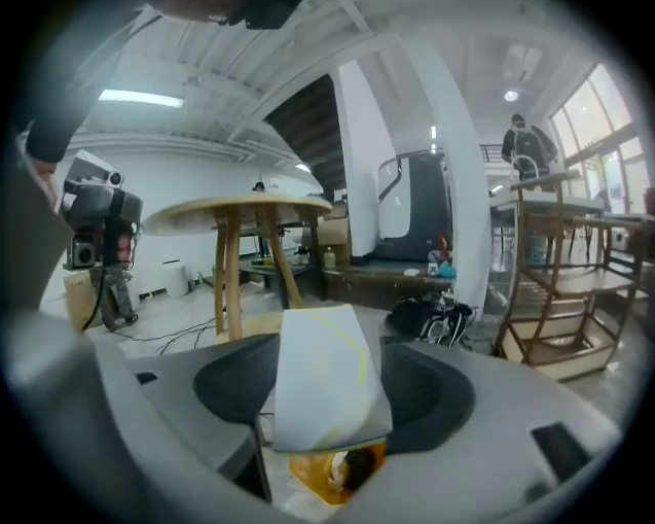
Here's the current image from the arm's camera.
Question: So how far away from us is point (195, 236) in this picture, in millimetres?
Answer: Approximately 2277 millimetres.

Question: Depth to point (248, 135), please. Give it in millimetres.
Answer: Approximately 2228 millimetres.

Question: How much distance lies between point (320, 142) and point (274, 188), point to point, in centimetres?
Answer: Approximately 184 centimetres.

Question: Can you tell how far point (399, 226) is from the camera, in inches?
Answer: Approximately 53 inches.

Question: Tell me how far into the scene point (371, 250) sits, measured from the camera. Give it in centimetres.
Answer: Approximately 162 centimetres.

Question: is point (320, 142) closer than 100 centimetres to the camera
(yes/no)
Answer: No.

